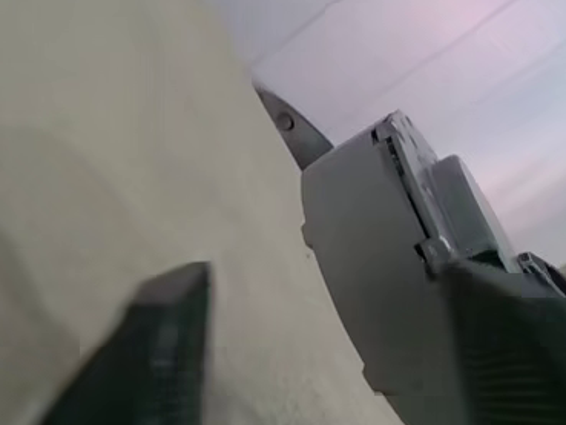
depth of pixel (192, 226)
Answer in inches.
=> 14.2in
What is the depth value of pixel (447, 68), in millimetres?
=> 1063mm
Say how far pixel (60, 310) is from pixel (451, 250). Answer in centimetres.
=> 15.7cm
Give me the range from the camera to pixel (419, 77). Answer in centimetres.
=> 106.3cm
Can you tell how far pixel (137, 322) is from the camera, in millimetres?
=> 77mm
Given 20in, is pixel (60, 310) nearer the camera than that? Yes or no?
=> Yes
